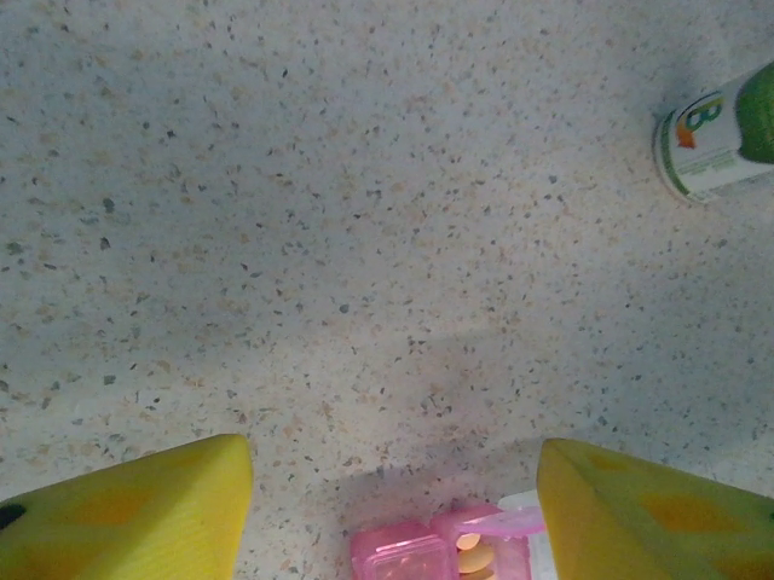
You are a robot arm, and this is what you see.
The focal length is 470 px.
**Question:** For the TCP to reach the bottle, what translation is needed in the TCP frame?
**Answer:** Right 137 mm, up 38 mm, forward 143 mm.

